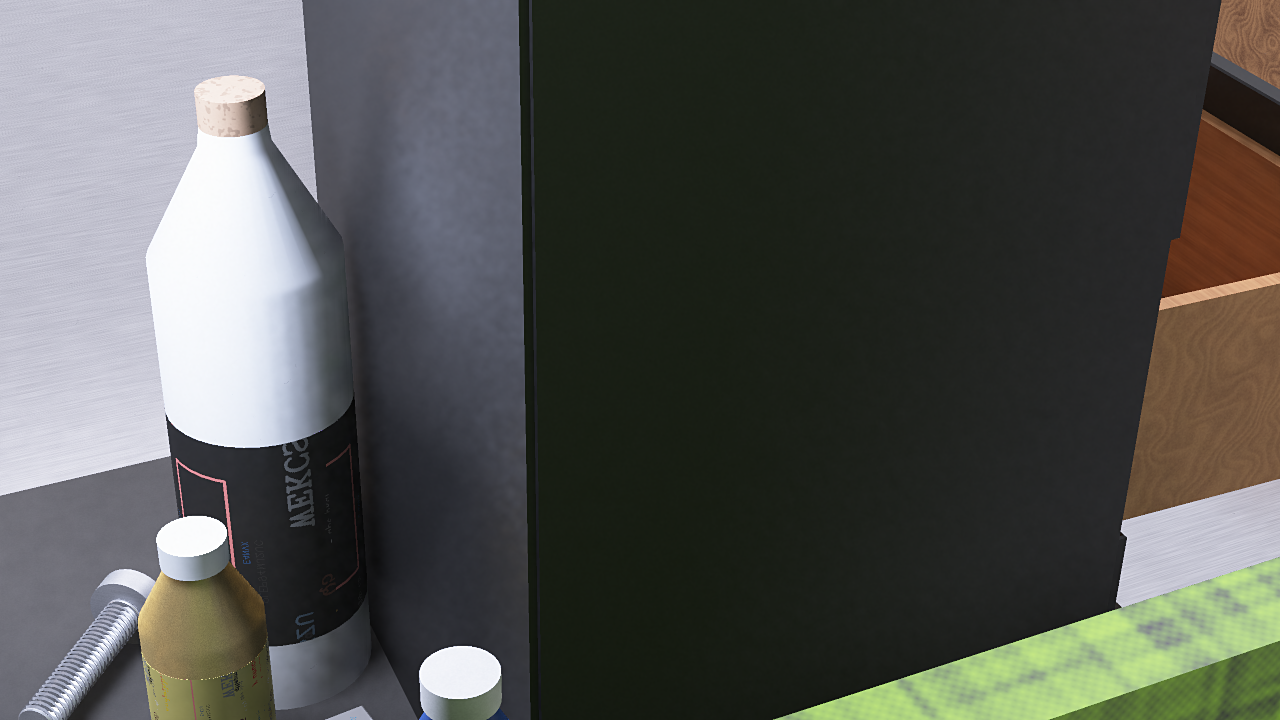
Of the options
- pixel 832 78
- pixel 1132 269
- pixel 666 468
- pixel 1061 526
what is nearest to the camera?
pixel 832 78

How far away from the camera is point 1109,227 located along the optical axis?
2.532 ft

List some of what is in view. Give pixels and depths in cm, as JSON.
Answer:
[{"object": "bolt", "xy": [93, 646], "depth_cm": 97.3}]

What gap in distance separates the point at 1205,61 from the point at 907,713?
0.485m

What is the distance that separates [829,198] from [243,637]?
34.0cm

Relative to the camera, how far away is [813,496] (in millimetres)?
778

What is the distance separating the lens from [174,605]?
858 millimetres

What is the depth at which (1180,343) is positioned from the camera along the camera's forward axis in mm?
835

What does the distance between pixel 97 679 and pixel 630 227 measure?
442 millimetres

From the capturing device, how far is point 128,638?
0.998 metres

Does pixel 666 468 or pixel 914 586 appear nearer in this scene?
pixel 666 468

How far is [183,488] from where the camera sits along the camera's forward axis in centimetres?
92.6

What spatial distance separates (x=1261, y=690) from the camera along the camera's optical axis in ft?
1.203

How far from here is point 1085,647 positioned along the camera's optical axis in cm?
35.9

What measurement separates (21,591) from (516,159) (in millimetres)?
525

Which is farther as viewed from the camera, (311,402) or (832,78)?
(311,402)

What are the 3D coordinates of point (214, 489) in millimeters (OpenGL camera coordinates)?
(-196, -60, -911)

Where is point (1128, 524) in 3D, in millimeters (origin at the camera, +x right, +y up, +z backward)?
(588, -198, -2385)
